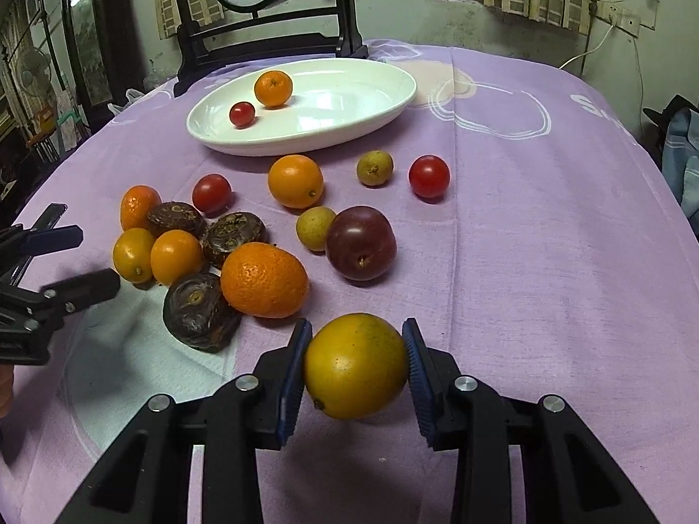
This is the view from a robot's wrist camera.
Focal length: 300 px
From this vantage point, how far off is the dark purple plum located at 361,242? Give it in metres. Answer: 0.151
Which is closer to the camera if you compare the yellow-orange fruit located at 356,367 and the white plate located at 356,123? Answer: yellow-orange fruit
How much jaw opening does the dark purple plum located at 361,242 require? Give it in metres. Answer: 0.037
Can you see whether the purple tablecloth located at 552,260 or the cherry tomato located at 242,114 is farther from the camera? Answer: cherry tomato
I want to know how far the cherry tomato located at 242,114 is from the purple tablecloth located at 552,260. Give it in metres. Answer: 0.313
